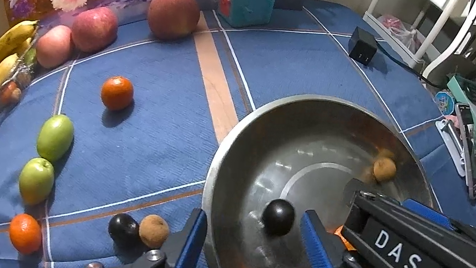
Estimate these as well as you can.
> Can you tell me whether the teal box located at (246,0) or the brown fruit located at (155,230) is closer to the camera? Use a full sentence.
Checking the teal box located at (246,0) against the brown fruit located at (155,230), the one with less depth is the brown fruit.
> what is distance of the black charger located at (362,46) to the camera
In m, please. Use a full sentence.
The black charger located at (362,46) appears at a camera distance of 0.282 m.
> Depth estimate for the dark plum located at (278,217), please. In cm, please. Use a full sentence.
Looking through the camera, the dark plum located at (278,217) is about 15.7 cm away.
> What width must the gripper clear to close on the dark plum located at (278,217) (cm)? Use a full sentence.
The width of the dark plum located at (278,217) is 2.7 cm.
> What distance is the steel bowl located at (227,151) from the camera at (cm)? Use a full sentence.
The z-distance from the camera to the steel bowl located at (227,151) is 15.9 cm.
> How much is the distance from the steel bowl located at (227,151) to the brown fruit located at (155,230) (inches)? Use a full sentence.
In the real scene, the steel bowl located at (227,151) and the brown fruit located at (155,230) are separated by 3.1 in, point to point.
